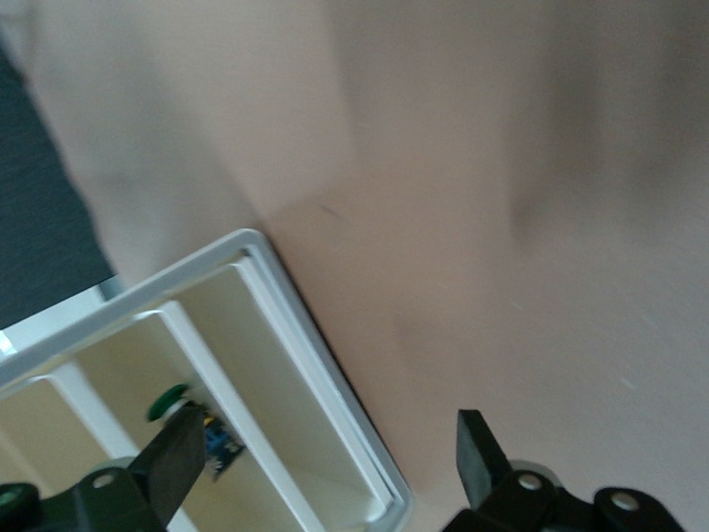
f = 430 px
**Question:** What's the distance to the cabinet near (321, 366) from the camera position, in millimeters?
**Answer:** ~347 millimeters.

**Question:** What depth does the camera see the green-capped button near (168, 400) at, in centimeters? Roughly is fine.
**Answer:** ~34 centimeters.

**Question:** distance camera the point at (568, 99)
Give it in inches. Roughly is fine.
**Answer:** ~6 inches.

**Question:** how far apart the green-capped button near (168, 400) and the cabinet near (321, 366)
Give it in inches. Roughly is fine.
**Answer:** ~5 inches.

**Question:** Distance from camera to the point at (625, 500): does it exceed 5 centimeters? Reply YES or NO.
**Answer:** YES.

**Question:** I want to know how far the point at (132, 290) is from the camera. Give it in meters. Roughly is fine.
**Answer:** ~0.27 meters.

